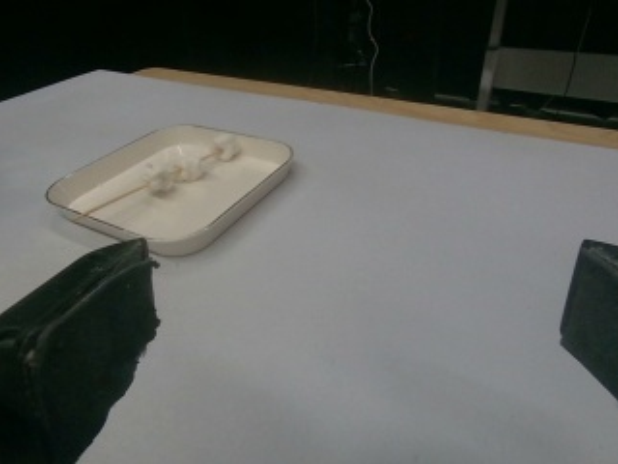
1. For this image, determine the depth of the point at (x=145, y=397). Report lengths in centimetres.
19.2 cm
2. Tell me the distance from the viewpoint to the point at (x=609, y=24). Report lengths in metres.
1.433 m
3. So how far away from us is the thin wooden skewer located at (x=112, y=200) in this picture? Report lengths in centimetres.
32.7 cm
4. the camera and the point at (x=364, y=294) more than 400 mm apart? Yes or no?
no
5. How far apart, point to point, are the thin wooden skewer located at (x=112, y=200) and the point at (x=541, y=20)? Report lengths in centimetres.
166.0 cm
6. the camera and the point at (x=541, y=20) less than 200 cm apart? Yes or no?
yes
